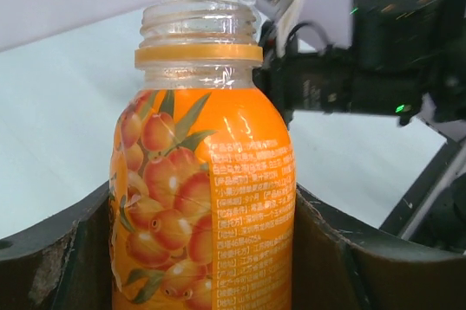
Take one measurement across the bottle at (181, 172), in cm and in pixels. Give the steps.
Real size ≈ 5.8 cm
Opposite edges: (110, 172), (295, 172)
Apparent size = 295 - 110 = 185 px
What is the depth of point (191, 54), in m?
0.101
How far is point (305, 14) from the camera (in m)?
0.890
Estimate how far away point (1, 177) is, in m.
0.498
